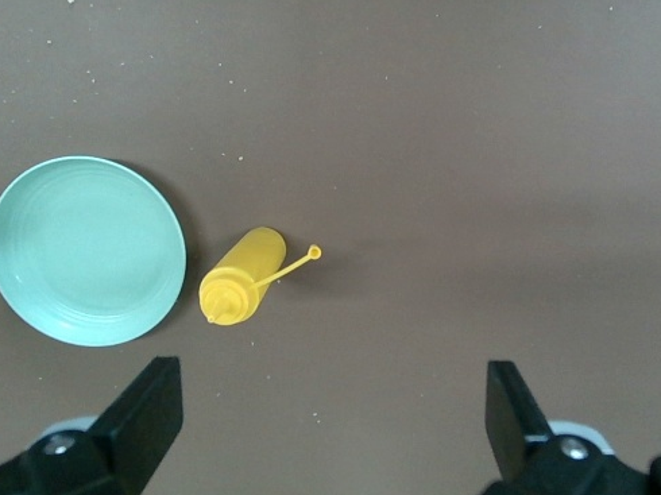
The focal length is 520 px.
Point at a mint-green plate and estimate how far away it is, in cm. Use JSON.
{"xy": [87, 248], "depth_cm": 54.2}
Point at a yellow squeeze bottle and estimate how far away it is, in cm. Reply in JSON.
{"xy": [232, 289], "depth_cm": 40.3}
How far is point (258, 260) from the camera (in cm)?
45.1
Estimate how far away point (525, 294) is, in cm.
56.2
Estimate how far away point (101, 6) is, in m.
0.51
